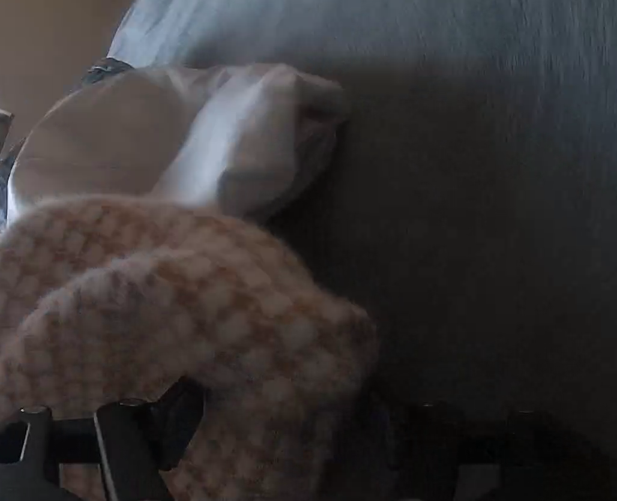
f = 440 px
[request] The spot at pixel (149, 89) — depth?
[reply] 280 mm
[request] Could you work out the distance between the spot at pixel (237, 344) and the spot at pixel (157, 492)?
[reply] 60 mm
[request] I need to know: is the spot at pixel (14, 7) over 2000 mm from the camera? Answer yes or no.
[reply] no
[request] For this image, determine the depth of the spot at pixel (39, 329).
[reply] 112 mm
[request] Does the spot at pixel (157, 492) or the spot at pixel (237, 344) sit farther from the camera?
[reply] the spot at pixel (237, 344)
